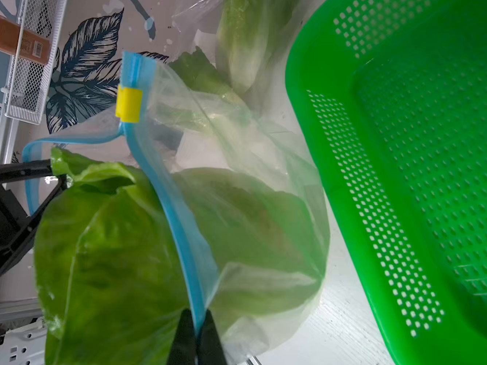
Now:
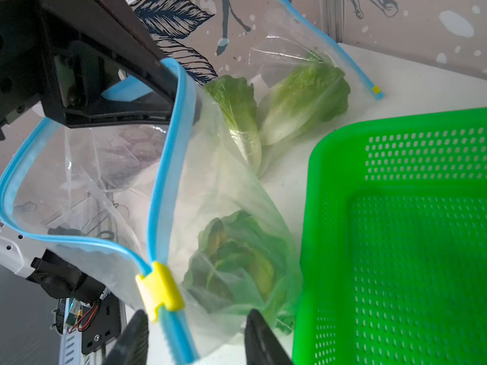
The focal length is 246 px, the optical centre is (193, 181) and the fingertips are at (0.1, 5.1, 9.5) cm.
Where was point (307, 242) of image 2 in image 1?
[323, 168]
